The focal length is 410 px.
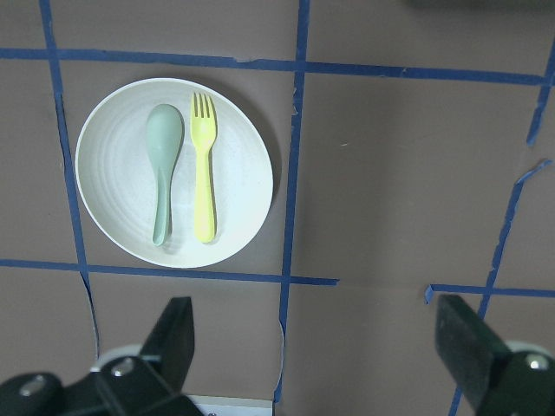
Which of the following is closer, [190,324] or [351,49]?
[190,324]

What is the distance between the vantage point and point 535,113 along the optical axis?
400 millimetres

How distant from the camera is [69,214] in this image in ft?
1.48

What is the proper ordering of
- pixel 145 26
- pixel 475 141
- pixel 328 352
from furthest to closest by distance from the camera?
pixel 328 352 → pixel 475 141 → pixel 145 26

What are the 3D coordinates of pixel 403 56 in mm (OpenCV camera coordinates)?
(113, -142, 383)

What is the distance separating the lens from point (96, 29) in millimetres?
380

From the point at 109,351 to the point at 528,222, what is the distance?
20.57 inches

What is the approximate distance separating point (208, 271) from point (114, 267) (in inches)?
4.37

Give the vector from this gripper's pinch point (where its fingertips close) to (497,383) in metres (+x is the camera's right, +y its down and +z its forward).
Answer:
(0.039, 0.004, -0.063)

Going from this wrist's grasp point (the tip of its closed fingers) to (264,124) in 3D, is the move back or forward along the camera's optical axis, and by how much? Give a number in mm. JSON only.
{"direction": "forward", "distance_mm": 252}

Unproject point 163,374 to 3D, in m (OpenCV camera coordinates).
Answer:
(-0.033, 0.046, 0.110)

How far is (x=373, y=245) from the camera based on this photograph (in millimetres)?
457

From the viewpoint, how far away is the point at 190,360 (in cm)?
14.1

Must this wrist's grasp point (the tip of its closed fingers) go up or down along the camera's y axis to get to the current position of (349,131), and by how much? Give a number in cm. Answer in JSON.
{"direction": "up", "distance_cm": 11.5}

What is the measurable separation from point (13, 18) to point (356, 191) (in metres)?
0.37

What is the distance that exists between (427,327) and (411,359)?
52 millimetres

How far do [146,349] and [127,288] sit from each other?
1.340 ft

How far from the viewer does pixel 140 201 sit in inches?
17.38

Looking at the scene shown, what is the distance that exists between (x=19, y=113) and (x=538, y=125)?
52.3cm

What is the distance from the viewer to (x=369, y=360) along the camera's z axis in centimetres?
51.6

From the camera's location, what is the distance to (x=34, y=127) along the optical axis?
1.365 ft

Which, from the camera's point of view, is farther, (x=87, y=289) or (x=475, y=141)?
(x=87, y=289)

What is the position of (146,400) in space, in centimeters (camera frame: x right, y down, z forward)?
(-2.8, 4.0, 8.2)

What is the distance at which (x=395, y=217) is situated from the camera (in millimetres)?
444

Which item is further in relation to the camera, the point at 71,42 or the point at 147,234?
the point at 147,234

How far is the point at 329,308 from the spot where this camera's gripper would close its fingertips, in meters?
0.34

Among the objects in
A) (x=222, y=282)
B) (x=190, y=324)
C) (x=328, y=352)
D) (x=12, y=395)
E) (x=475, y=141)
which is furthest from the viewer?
(x=328, y=352)
